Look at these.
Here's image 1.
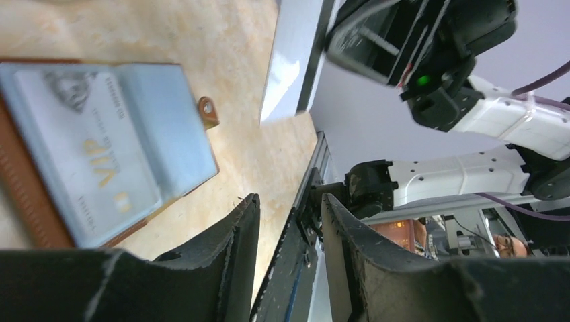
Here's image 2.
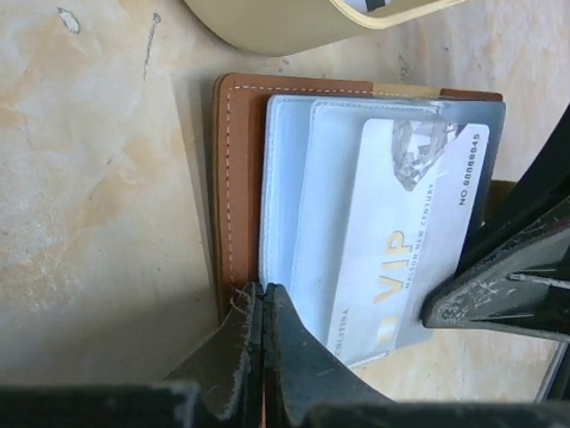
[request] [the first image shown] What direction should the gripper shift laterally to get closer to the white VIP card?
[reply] left
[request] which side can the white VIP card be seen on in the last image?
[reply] right
